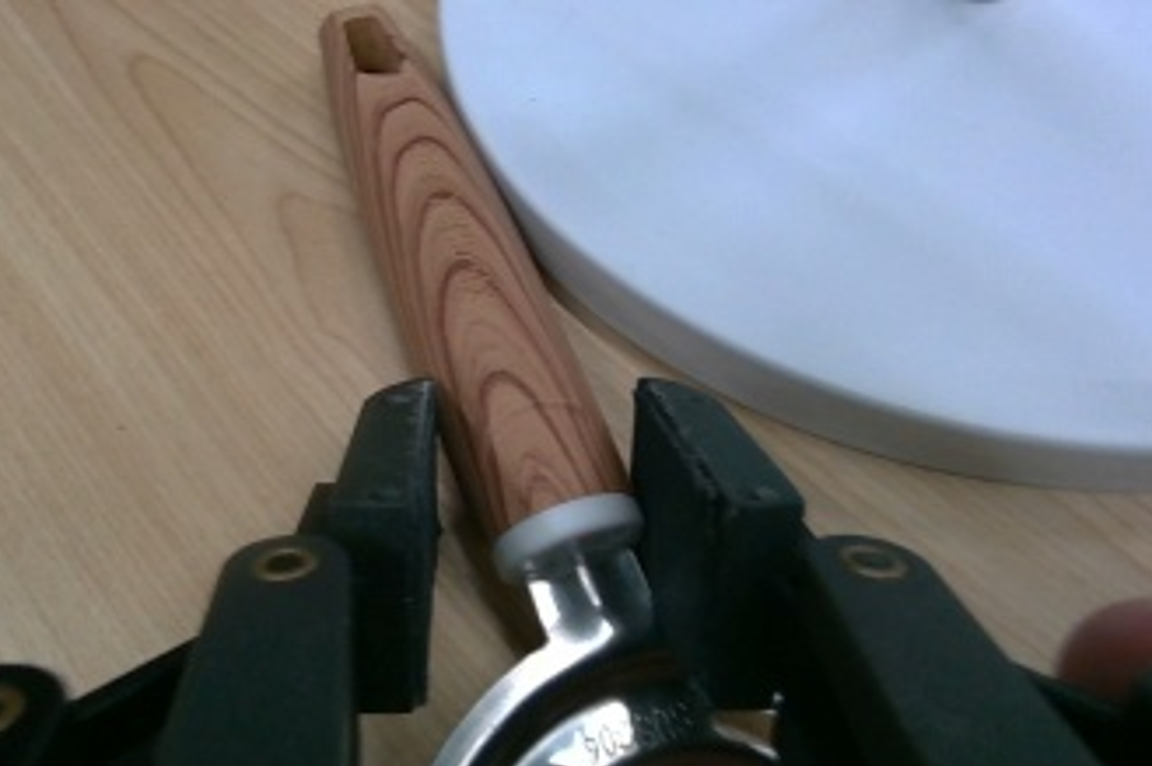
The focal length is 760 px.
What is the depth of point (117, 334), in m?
0.133
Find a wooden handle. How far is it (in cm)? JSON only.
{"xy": [533, 449], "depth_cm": 9.0}
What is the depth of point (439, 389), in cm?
9.8
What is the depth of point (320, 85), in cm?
15.9
